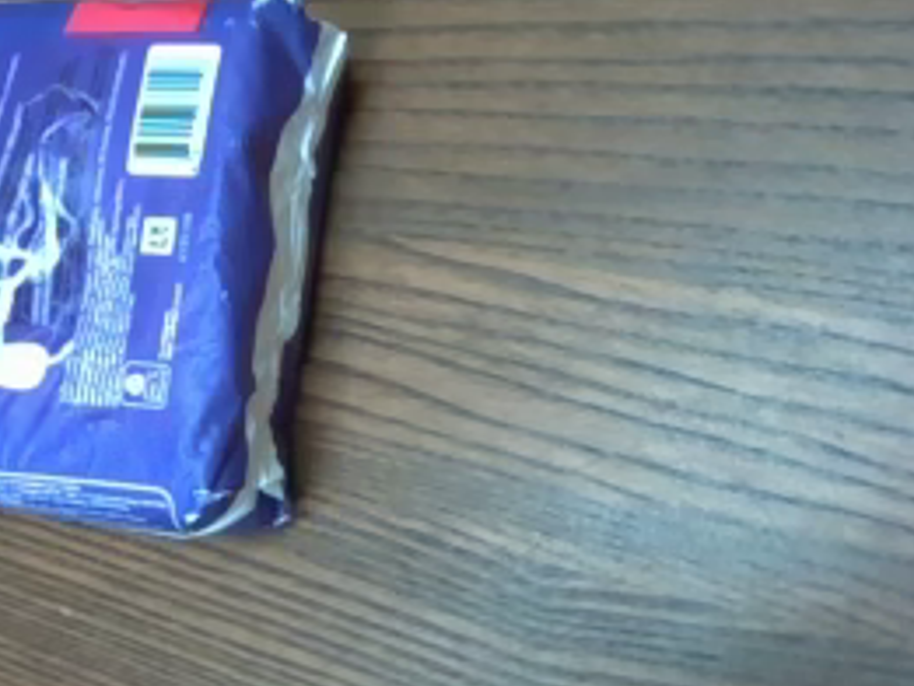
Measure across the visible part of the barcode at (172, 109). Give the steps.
Actual size ≈ 3.1 cm
Endpoints: (161, 175), (184, 47)
Size in pixels = √((184 - 161)² + (175 - 47)²) = 130 px
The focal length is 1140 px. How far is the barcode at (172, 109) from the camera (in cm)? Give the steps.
Depth = focal length · actual size / size in pixels = 1140 · 3.1 / 130 = 27.2 cm
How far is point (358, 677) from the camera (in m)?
0.28
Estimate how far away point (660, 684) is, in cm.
25.9
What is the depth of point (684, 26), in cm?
29.1
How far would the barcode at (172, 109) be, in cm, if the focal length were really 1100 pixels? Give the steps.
Depth = focal length · actual size / size in pixels = 1100 · 3.1 / 130 = 26.2 cm
